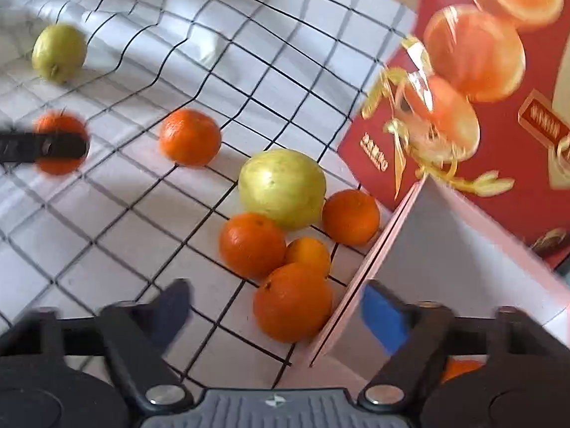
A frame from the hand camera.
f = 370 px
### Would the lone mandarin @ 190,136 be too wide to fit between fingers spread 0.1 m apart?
no

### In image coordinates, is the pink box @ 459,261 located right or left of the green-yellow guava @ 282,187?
right

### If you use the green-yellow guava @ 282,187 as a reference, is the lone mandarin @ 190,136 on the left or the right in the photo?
left

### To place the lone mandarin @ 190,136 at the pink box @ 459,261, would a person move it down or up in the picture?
down

